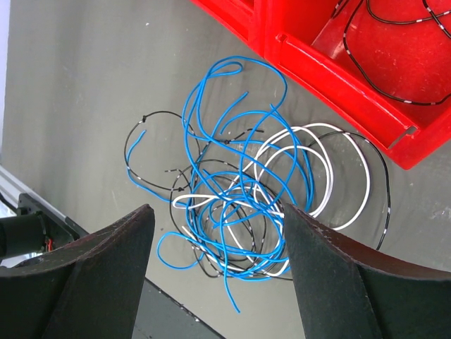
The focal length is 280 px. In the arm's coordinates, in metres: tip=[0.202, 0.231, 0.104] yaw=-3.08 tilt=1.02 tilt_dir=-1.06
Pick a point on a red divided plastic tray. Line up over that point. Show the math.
Red divided plastic tray: at (404, 59)
Where the gripper would land: (276, 199)
Gap right in the picture ≈ 0.083 m
Gap up in the picture ≈ 0.093 m
Picture right, in the arm's axes = (cos(yaw), sin(yaw)) = (cos(-3.08), sin(-3.08)) = (-0.998, -0.062)
Picture up, in the arm's axes = (-sin(yaw), cos(yaw)) = (0.062, -0.998)
Move = gap right × picture right + gap up × picture up = 0.083 × (-0.998, -0.062) + 0.093 × (0.062, -0.998) = (-0.077, -0.098) m
Goal = tip + move = (0.202, 0.231) + (-0.077, -0.098) = (0.125, 0.133) m
Distance to move = √((-0.077)² + (-0.098)²) = 0.125 m
Lined up before the move (within 0.02 m)? 0.125 ≥ 0.02, so no
